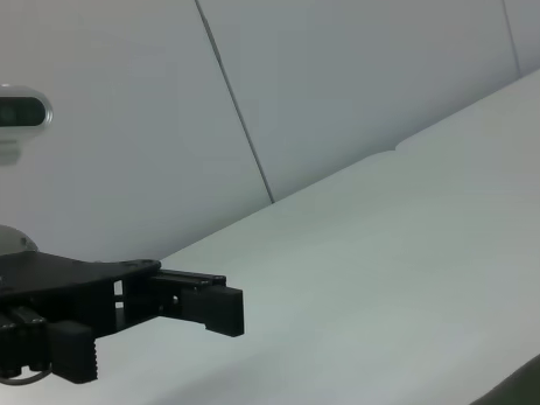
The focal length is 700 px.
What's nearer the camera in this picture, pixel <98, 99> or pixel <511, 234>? pixel <511, 234>
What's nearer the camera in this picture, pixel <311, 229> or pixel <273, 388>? pixel <273, 388>
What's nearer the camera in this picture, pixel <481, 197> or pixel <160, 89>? pixel <481, 197>
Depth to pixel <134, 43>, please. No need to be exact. approx. 31 inches
